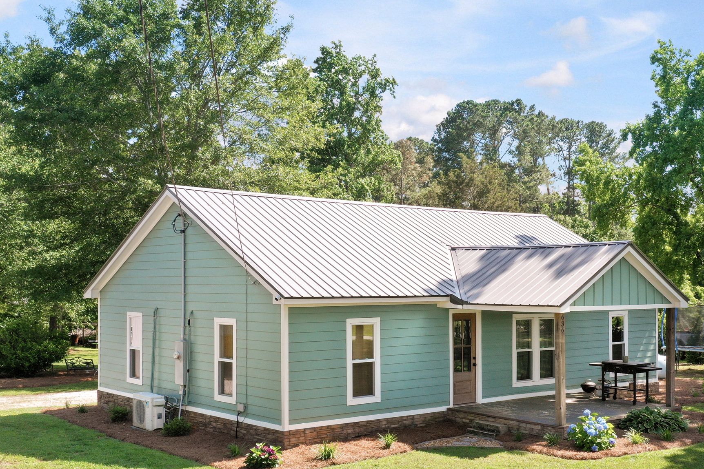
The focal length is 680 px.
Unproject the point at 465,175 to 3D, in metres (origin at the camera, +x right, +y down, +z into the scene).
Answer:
(7.36, -3.83, 43.80)

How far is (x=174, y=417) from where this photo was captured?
49.1 ft

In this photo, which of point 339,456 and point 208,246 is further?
point 208,246

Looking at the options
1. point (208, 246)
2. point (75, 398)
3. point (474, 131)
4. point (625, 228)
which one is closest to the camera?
point (208, 246)

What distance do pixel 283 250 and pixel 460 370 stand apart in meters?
4.77

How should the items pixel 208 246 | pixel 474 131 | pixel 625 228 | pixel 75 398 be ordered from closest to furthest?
pixel 208 246
pixel 75 398
pixel 625 228
pixel 474 131

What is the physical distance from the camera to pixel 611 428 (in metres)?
12.0

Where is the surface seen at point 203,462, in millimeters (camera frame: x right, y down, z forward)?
(-2517, 3917, 11805)

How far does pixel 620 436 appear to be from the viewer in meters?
12.9

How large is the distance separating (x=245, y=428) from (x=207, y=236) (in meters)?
4.01

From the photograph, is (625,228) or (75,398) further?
(625,228)

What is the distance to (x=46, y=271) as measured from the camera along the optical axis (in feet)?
84.5

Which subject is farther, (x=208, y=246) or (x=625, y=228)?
(x=625, y=228)

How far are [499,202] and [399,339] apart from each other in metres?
29.1

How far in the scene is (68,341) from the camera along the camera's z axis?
27885 mm

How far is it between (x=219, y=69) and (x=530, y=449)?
20701mm

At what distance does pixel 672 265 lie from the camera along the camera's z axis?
2508 centimetres

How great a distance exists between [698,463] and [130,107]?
848 inches

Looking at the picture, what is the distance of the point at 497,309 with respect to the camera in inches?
540

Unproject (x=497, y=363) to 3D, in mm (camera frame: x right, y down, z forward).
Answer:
(3398, 3022, 15502)

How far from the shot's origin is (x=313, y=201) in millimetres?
17378

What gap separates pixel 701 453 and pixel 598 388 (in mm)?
5171

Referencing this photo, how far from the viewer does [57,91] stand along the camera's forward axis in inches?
1008
